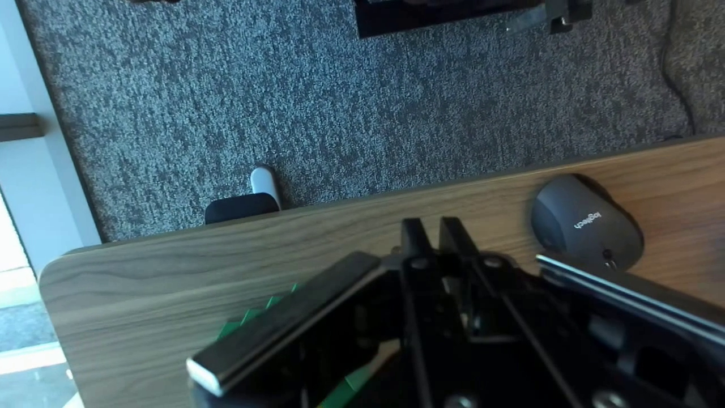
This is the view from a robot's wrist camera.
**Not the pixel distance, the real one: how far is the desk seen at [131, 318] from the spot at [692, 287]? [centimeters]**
50 centimeters

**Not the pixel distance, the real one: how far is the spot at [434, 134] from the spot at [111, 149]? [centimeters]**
82 centimeters

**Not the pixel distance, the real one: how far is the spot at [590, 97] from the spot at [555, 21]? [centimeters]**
77 centimeters

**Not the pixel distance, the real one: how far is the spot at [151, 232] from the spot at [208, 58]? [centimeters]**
48 centimeters

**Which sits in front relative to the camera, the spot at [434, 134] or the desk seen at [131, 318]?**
the desk seen at [131, 318]

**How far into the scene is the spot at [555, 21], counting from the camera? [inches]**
15 inches

